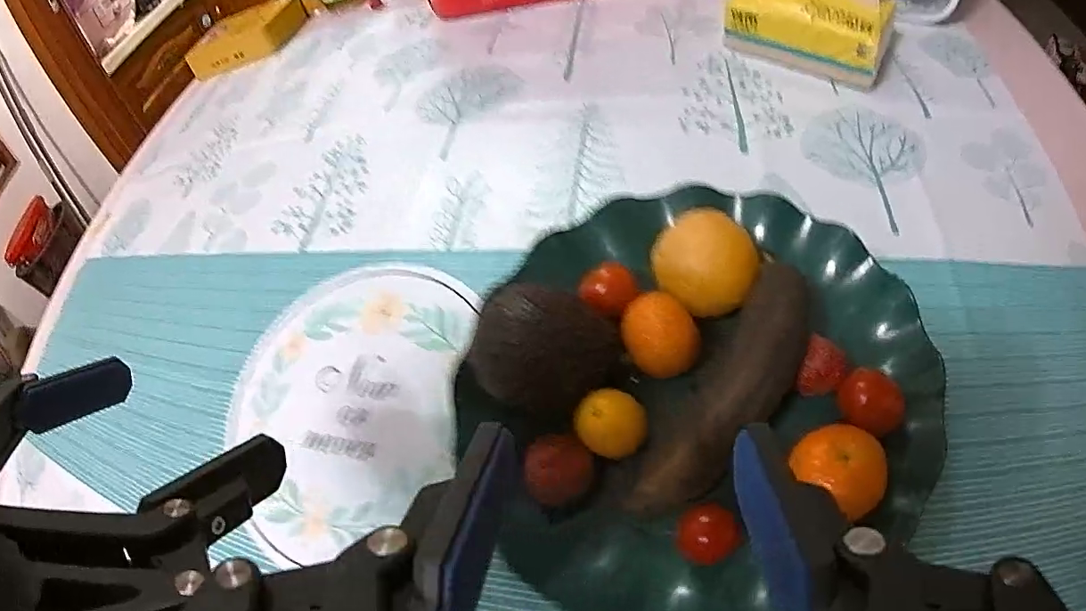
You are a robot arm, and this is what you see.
Do you know how wide the avocado at <539, 350> is?
Answer: About 6.4 centimeters
Which object has the greater depth, the yellow box at <257, 32> or the red cherry tomato at <707, 535>?
Answer: The yellow box
